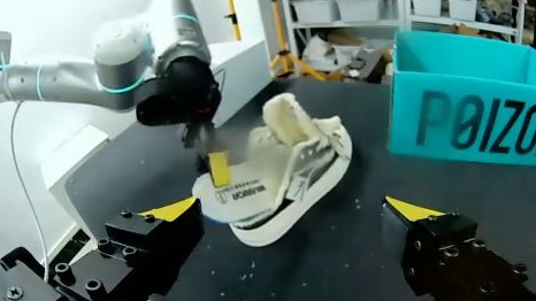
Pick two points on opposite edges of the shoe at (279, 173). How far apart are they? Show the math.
Physical size ≈ 12.1 cm
Endpoints: (248, 145), (313, 204)
Apparent size = sqrt((313 - 248)^2 + (204 - 145)^2) = 88 px
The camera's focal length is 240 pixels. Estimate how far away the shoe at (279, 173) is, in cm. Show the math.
Depth = focal length * physical size / apparent size = 240 * 12.1 / 88 = 33.0 cm
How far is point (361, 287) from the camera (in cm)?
22.1
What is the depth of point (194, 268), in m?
0.27
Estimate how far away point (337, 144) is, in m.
0.37
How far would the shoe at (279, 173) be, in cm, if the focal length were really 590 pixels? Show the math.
Depth = focal length * physical size / apparent size = 590 * 12.1 / 88 = 81.1 cm
